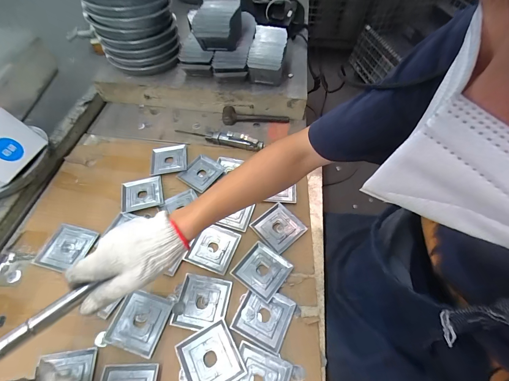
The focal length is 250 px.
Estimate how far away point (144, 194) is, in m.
0.584
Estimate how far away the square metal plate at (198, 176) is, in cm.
61.9
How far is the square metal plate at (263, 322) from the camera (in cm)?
45.0
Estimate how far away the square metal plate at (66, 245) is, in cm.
51.6
